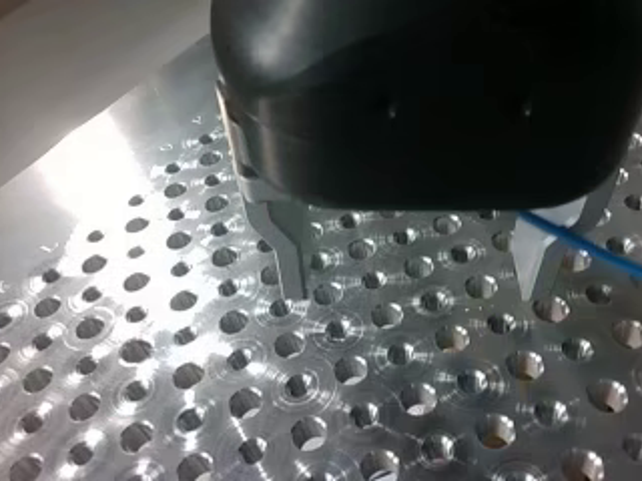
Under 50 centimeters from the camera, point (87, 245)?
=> Yes
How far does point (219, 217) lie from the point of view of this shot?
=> Around 21.7 centimeters
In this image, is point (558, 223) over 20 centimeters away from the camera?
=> No
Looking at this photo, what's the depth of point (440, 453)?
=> Around 13.9 centimeters
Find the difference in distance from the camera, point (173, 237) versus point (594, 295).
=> Around 5.2 centimeters
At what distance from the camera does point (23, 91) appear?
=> Around 188.1 centimeters
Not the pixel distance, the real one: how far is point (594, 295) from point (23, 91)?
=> Around 201.2 centimeters
